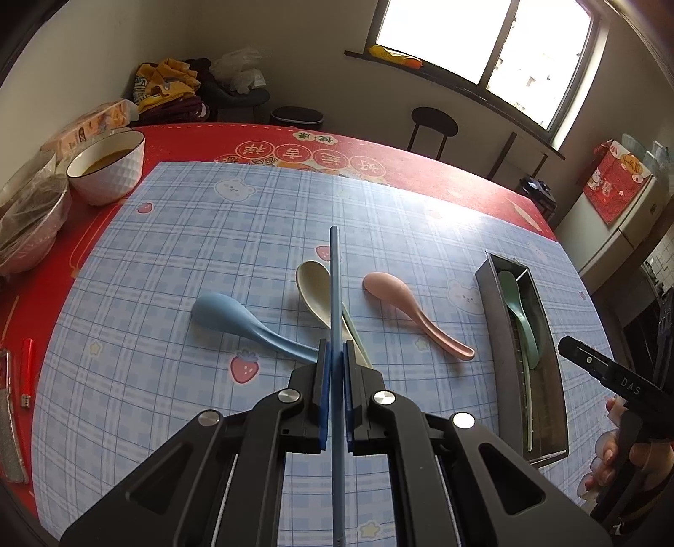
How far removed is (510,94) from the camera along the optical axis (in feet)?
3.288

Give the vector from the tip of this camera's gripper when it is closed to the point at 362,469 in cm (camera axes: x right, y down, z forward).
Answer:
(2.2, 11.8, 3.7)

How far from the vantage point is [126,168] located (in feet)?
0.836

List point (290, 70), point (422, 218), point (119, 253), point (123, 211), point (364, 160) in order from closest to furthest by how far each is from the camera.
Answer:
point (119, 253), point (123, 211), point (422, 218), point (364, 160), point (290, 70)

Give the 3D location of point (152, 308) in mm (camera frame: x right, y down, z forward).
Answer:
(-180, 28, 209)

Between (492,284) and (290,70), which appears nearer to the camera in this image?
(492,284)

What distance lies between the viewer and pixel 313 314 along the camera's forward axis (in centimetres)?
23.6

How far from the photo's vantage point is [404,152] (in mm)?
562

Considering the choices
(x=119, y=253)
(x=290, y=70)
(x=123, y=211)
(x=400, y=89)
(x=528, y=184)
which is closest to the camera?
(x=119, y=253)

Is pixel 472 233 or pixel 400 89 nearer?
pixel 472 233

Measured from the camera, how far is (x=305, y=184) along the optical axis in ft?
1.243

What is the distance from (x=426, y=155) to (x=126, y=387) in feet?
4.826

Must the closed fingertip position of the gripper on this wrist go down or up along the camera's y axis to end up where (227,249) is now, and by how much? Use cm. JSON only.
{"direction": "up", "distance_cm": 6.9}

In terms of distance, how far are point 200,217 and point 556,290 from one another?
2.081ft

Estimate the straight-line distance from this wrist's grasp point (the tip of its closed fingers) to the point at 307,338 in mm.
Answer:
105

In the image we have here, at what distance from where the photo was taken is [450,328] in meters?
0.272

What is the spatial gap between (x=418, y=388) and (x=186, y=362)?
211mm

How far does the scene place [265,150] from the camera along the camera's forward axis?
429mm

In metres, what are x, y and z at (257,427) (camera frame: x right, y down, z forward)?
(-0.021, 0.040, 0.060)

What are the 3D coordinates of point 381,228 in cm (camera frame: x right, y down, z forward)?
(6.4, -7.1, 35.2)

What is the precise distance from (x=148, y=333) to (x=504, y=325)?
0.372 m

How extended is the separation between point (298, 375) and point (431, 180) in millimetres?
525

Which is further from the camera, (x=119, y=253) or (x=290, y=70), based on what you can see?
(x=290, y=70)

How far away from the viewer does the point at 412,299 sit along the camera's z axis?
0.263 m

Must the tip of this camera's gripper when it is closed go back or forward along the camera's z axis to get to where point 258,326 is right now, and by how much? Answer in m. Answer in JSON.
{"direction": "forward", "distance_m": 0.085}

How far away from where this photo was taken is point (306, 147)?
469 millimetres

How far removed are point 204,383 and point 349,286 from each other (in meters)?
0.174
